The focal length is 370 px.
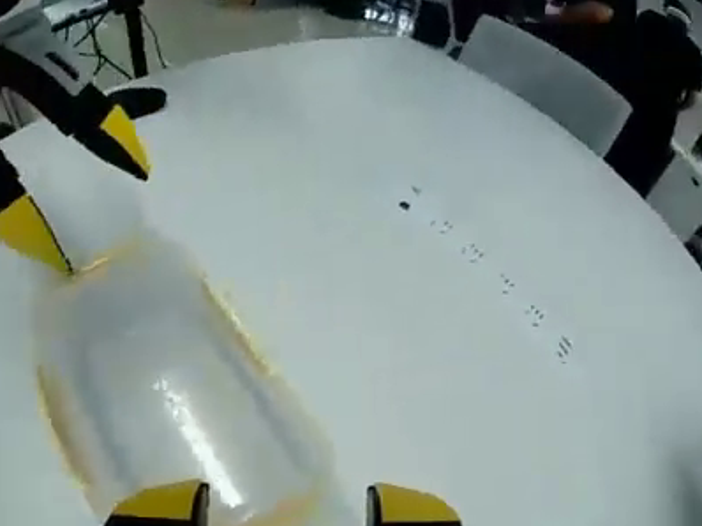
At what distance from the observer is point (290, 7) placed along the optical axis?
3901mm

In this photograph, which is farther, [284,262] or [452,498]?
[284,262]

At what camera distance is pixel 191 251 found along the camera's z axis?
29.4cm

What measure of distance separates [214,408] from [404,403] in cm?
13.1

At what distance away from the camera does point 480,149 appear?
51.5 centimetres

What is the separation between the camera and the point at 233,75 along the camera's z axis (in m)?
0.54

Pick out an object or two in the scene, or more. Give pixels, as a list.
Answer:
- person [630, 30]

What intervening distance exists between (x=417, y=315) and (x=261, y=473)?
0.558 feet

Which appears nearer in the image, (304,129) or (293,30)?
(304,129)

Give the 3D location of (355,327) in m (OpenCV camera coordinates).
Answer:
(0.004, 0.048, 0.278)

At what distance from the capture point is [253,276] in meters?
0.29

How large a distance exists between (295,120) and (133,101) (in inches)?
9.06

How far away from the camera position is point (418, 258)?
0.34 meters

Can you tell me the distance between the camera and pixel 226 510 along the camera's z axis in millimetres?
176

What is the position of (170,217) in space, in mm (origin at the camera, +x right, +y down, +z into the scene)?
(-165, -45, 315)

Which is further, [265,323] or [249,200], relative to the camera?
[249,200]

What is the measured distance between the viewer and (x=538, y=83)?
75.2 cm

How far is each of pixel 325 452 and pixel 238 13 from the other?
4.64m
